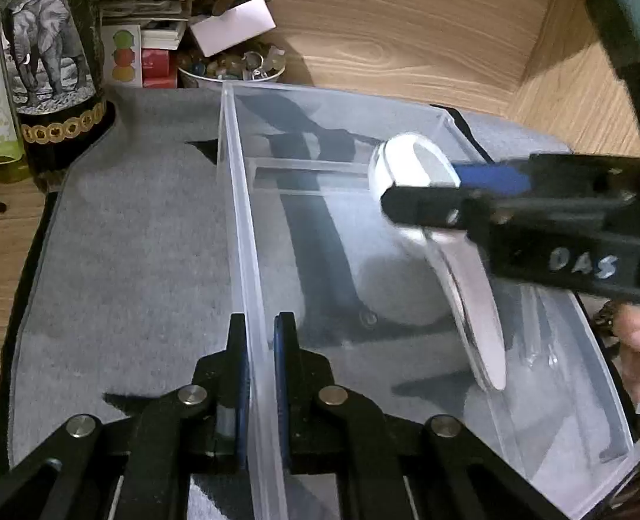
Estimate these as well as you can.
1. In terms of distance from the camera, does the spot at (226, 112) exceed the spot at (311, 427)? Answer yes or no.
Yes
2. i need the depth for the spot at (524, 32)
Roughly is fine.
41 cm
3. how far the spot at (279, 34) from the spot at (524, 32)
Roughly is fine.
39 cm
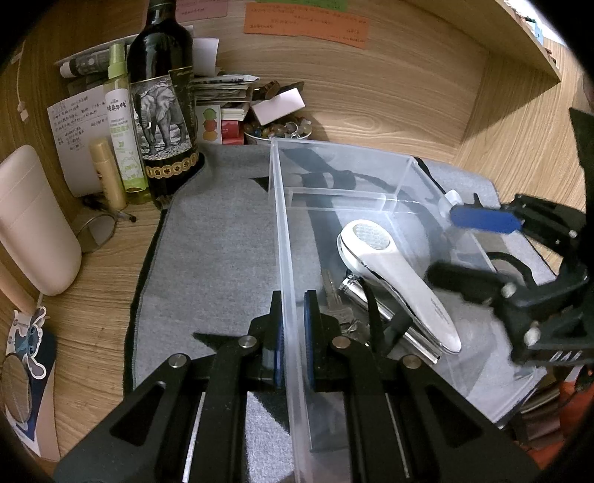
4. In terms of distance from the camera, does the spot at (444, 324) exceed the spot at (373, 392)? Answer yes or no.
Yes
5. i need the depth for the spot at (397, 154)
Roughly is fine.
22 cm
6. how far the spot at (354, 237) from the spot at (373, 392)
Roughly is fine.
14 cm
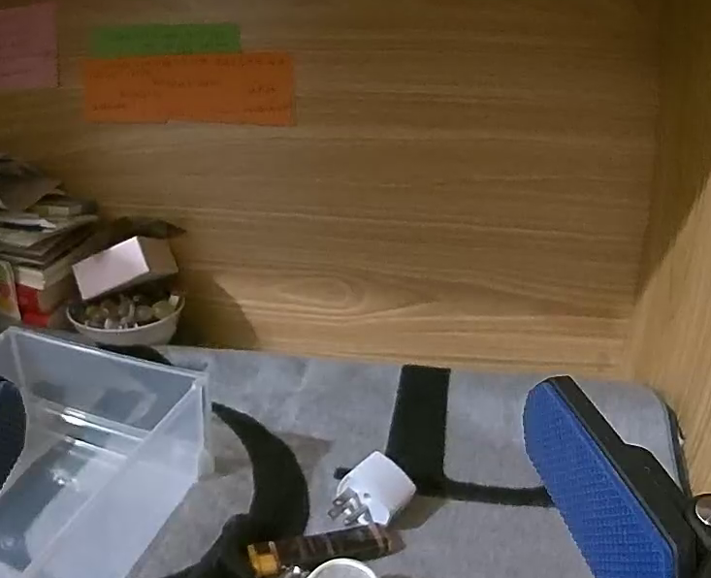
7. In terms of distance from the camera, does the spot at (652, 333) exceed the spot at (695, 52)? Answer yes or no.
Yes
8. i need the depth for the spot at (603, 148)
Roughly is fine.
47 cm
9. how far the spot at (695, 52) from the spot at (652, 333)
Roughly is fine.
23 cm
